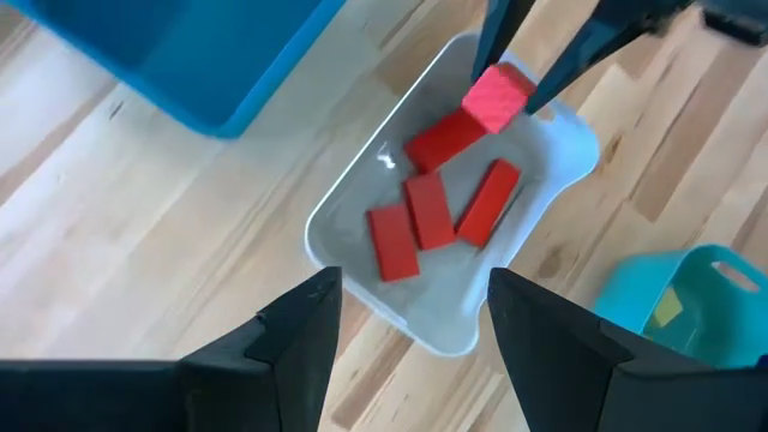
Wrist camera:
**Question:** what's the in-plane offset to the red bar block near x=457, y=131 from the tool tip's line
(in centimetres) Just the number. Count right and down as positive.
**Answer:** [4.6, -1.6]

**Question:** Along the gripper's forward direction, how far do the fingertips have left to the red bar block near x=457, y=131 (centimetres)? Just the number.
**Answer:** 21.9

